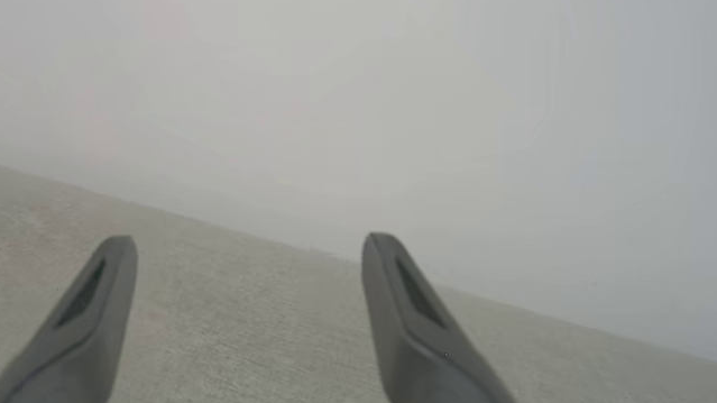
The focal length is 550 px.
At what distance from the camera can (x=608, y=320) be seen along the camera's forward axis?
1.994 feet

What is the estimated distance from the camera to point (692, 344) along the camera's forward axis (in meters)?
0.612

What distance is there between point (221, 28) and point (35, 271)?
284 millimetres

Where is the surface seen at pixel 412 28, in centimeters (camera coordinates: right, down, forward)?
(4.5, -14.9, 48.9)

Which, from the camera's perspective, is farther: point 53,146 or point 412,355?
point 53,146

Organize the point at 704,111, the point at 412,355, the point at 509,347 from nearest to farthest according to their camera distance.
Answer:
the point at 412,355 < the point at 509,347 < the point at 704,111

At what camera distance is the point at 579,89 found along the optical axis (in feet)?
1.655

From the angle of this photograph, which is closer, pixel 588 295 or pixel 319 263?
pixel 319 263

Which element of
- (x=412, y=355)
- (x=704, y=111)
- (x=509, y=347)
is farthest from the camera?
(x=704, y=111)

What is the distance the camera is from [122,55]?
1.699 ft

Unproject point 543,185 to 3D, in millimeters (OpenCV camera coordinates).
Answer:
(162, -16, 549)

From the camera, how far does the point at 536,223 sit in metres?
0.567

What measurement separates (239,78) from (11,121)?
0.282m

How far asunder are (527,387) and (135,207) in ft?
0.979

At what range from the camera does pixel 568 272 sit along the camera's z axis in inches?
23.17

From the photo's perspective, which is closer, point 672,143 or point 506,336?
point 506,336

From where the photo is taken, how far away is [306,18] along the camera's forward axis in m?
0.489

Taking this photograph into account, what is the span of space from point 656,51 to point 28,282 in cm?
49.4

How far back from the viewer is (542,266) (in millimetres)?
589

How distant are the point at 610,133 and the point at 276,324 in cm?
34.5

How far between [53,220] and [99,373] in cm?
35.0

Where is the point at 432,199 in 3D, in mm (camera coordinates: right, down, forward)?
(68, -3, 565)

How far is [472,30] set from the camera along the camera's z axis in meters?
0.486
